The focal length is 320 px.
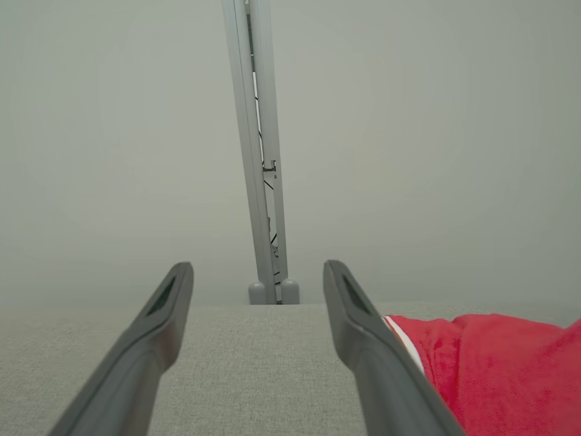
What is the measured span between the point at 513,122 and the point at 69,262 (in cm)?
93.1

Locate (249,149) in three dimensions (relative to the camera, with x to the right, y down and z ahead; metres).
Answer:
(-0.079, -0.129, 0.620)

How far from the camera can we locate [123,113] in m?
0.591

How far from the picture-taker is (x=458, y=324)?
302 mm

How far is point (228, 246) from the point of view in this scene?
68.3 cm

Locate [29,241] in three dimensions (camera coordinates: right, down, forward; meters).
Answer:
(-0.600, 0.052, 0.671)

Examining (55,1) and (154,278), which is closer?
(55,1)

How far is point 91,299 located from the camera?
0.721 meters

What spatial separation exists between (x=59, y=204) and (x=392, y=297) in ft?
2.451

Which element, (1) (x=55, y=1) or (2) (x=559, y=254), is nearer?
(1) (x=55, y=1)

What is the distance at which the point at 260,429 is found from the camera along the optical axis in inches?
9.37

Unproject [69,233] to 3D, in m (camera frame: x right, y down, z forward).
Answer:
(-0.494, 0.033, 0.666)

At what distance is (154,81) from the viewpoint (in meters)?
0.575

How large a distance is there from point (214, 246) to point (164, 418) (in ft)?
1.485

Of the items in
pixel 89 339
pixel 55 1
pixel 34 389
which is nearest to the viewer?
pixel 34 389

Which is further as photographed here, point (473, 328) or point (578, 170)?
point (578, 170)

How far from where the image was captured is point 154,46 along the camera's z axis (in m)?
0.556

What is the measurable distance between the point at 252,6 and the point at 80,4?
0.295 metres

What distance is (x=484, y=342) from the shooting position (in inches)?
10.45

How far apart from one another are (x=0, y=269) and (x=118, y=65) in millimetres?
577

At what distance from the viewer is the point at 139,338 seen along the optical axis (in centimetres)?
7.1

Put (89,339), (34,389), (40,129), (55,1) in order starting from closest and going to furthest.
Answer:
(34,389), (89,339), (55,1), (40,129)

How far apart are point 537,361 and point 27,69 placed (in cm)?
82.8
